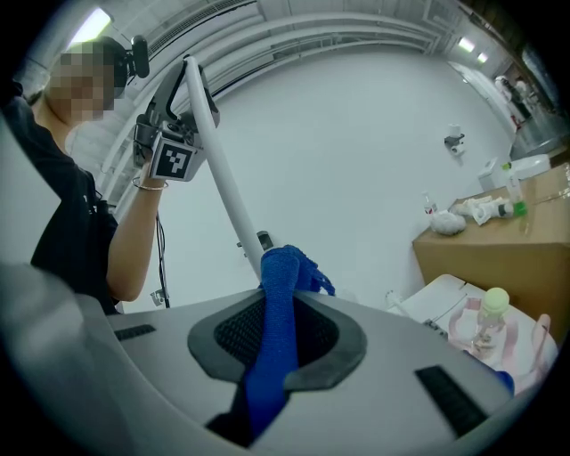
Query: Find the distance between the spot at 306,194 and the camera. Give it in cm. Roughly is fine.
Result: approx. 78cm
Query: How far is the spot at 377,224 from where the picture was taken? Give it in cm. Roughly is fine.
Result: approx. 66cm
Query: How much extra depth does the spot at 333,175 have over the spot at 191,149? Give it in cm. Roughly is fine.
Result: approx. 60cm
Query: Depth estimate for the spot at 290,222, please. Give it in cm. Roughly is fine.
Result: approx. 78cm
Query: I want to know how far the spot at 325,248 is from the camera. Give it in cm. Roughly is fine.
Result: approx. 72cm
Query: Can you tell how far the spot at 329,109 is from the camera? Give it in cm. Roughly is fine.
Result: approx. 80cm
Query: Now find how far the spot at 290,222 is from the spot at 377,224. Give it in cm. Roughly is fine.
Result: approx. 50cm
